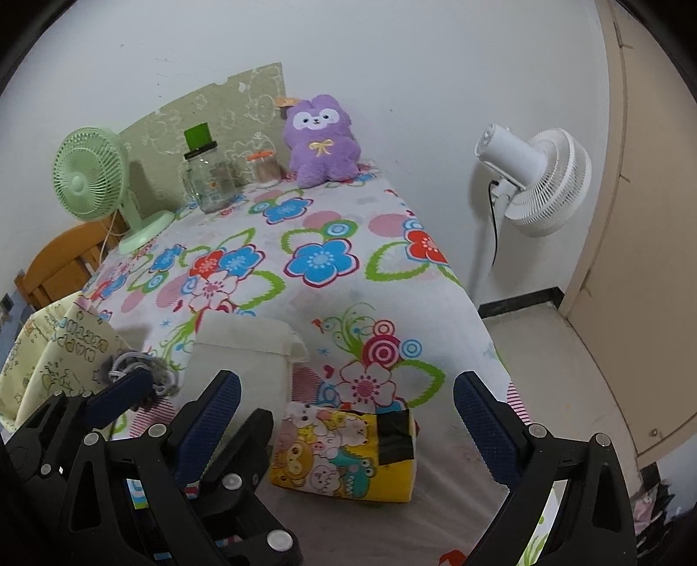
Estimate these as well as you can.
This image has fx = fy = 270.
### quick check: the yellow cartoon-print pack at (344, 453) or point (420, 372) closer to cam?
the yellow cartoon-print pack at (344, 453)

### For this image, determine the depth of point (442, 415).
14.9cm

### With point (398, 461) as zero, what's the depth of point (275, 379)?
4.6cm

